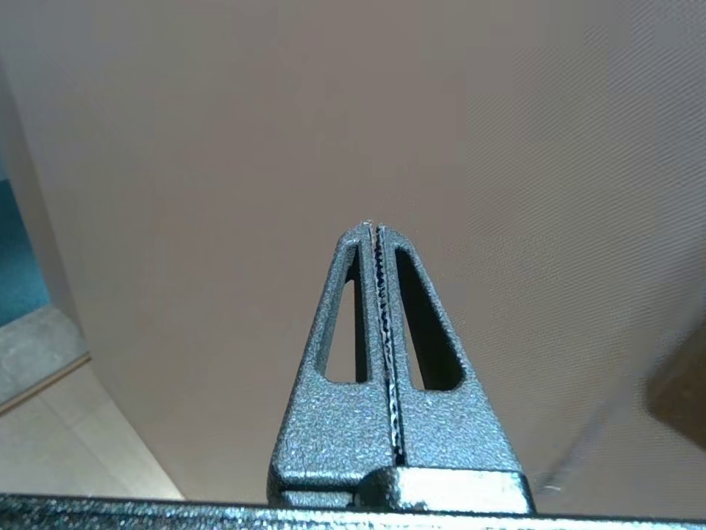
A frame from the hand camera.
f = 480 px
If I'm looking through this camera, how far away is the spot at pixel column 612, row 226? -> 16.5 cm
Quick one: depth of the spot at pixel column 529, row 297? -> 20.2 cm
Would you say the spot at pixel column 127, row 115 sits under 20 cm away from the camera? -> No
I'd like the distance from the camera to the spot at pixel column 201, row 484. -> 78.3 cm
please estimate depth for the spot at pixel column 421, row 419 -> 7.1 cm
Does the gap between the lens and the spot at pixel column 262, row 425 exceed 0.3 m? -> Yes
